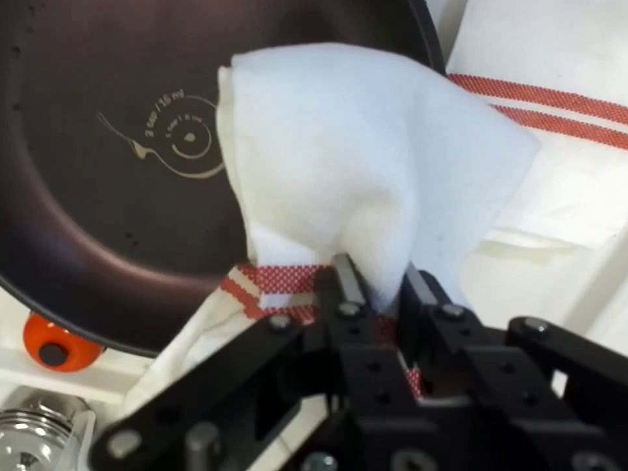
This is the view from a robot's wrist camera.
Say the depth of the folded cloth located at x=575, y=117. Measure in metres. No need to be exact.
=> 0.31
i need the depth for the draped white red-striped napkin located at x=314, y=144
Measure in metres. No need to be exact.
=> 0.15
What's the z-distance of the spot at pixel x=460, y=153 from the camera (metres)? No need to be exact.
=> 0.16
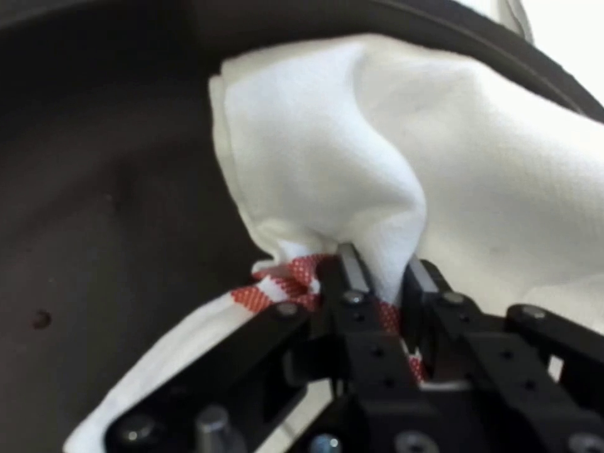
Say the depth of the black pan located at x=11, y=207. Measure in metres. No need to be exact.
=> 0.14
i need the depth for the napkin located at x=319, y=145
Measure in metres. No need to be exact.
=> 0.14
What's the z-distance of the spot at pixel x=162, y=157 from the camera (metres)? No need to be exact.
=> 0.15
